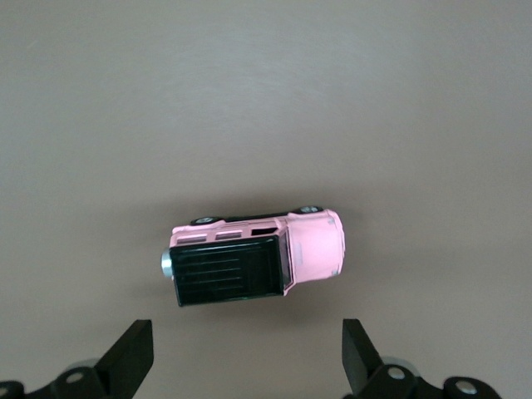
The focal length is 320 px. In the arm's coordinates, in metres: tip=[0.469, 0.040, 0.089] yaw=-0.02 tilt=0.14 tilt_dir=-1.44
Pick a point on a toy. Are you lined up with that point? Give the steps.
Toy: at (257, 258)
Going straight down, the gripper lands at: (250, 285)
Error right in the image ≈ 0.004 m
Error up in the image ≈ 0.018 m
Image right, in the arm's axes = (cos(yaw), sin(yaw)) = (cos(-0.02), sin(-0.02)) = (1.000, -0.020)
Image up, in the arm's axes = (-sin(yaw), cos(yaw)) = (0.020, 1.000)
Move = error right × image right + error up × image up = 0.004 × (1.000, -0.020) + 0.018 × (0.020, 1.000) = (0.004, 0.018) m
Target = tip + move = (0.469, 0.040) + (0.004, 0.018) = (0.473, 0.058) m
Distance to move = √(0.004² + 0.018²) = 0.018 m
Lined up (within 0.02 m)? 0.018 < 0.02, so yes
